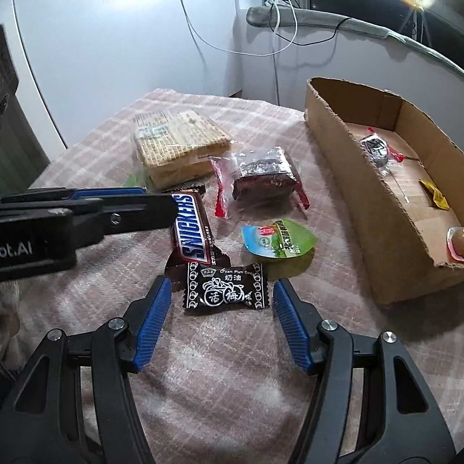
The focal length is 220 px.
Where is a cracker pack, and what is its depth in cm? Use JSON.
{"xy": [180, 143], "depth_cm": 18.2}
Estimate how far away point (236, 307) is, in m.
0.123
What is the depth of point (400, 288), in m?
0.086
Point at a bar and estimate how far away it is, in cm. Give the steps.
Location: (192, 228)
Endpoints: (172, 233), (209, 224)
Span in the image = √((209 − 172)² + (233 − 224)²) = 38 px
True span ≈ 2.5 cm
Distance = focal length × true span ÷ span in the image = 220 × 2.5 ÷ 38 = 14.5 cm
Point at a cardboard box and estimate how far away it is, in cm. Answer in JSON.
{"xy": [362, 157], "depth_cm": 11.2}
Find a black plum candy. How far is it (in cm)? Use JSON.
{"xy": [226, 291], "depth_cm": 11.9}
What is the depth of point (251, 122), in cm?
25.6
